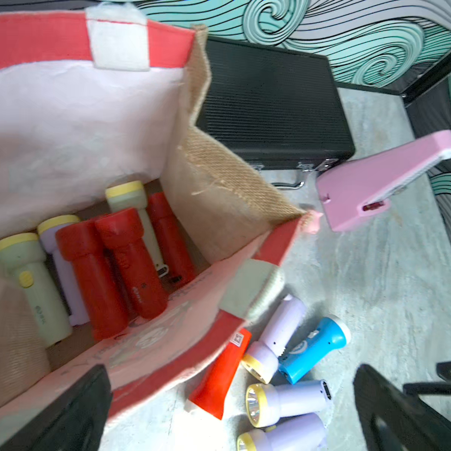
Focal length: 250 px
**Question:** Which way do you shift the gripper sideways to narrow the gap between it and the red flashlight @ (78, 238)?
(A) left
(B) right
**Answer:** A

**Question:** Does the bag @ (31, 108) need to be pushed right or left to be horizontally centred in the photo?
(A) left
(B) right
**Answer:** B

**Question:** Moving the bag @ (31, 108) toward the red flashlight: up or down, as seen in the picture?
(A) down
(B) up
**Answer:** A

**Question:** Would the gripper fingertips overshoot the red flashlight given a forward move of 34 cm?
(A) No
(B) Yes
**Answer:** B

